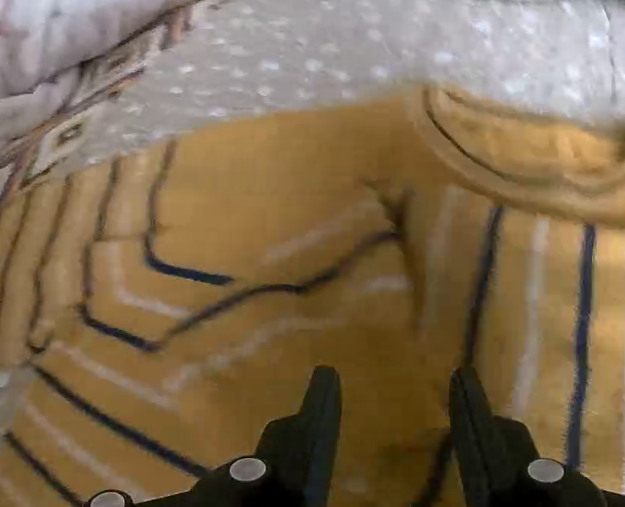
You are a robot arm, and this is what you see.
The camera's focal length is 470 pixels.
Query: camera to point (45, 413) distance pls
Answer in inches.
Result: 7.9 in.
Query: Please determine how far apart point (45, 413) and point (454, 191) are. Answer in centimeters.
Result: 23.0 cm.
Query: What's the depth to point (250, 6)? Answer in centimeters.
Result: 45.7 cm.
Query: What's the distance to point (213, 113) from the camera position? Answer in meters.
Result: 0.334 m.
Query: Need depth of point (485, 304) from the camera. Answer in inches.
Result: 6.9 in.
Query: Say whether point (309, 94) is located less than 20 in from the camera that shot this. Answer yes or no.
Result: Yes.
